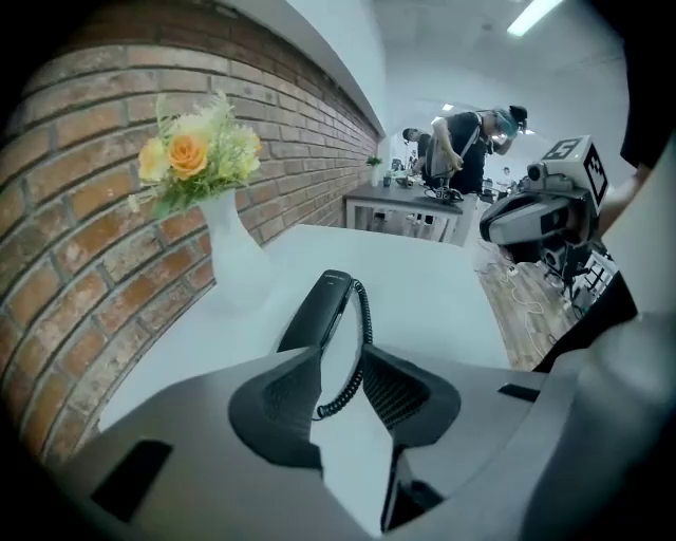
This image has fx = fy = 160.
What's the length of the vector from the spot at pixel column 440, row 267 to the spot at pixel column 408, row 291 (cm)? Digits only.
13.6

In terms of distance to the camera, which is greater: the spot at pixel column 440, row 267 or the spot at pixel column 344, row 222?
spot at pixel column 344, row 222

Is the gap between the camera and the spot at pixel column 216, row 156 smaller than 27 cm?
yes

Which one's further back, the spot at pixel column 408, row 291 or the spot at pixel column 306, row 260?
spot at pixel column 306, row 260

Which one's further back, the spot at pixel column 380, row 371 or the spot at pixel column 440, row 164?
spot at pixel column 440, row 164

